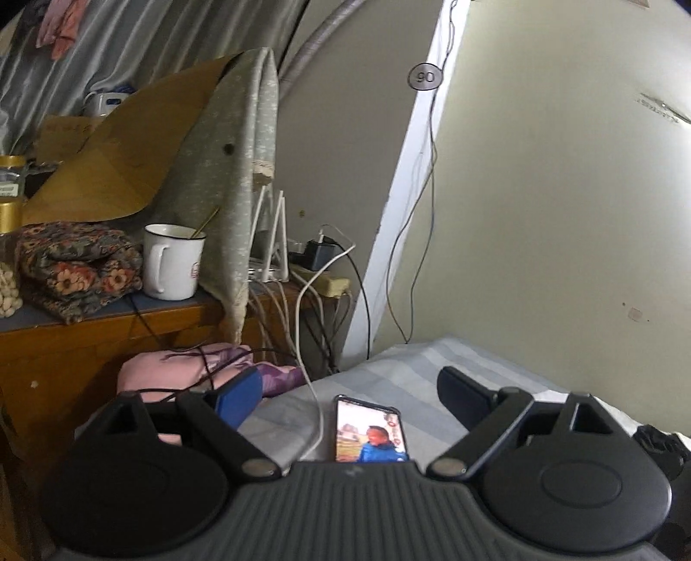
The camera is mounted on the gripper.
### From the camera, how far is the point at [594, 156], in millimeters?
490 millimeters

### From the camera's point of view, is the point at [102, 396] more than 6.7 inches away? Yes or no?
yes

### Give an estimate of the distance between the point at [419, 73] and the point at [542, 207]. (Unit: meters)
0.376 meters

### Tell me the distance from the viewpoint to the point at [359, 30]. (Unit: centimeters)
58.0 centimeters

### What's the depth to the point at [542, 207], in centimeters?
57.0 centimeters

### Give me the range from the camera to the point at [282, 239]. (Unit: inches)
21.8 inches

